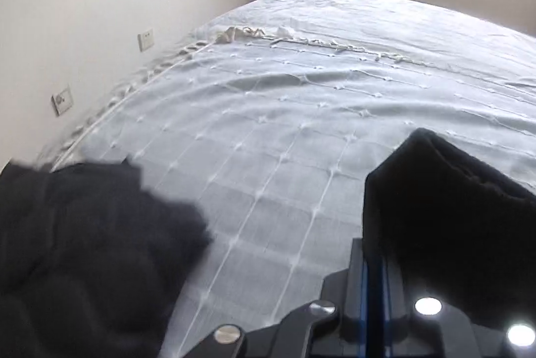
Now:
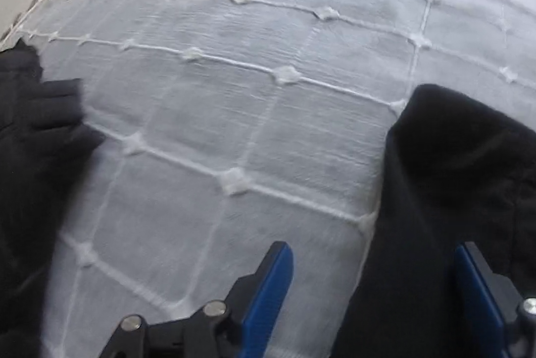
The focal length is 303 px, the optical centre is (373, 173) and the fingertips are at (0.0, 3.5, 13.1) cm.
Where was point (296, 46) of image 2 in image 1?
[319, 193]
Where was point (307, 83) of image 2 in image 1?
[328, 218]
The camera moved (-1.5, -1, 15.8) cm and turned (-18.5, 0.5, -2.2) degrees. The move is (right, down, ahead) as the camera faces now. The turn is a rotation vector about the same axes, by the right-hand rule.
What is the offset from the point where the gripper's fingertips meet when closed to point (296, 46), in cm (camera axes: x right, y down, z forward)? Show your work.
In image 1: (319, 193)
Lens distortion: too large to triangulate
Depth: about 17.2 cm
Right of the camera: about -4.7 cm
Down from the camera: about -7.8 cm
Offset = (right, down, depth) - fingertips = (-4.7, -7.8, 17.2) - (0.0, 3.5, 13.1) = (-4.7, -11.3, 4.1) cm
Between the fingers? no
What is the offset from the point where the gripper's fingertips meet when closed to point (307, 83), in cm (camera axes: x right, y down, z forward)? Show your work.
In image 1: (328, 218)
Lens distortion: too large to triangulate
Depth: about 16.0 cm
Right of the camera: about -3.7 cm
Down from the camera: about -5.0 cm
Offset = (right, down, depth) - fingertips = (-3.7, -5.0, 16.0) - (0.0, 3.5, 13.1) = (-3.7, -8.5, 2.9) cm
Between the fingers? no
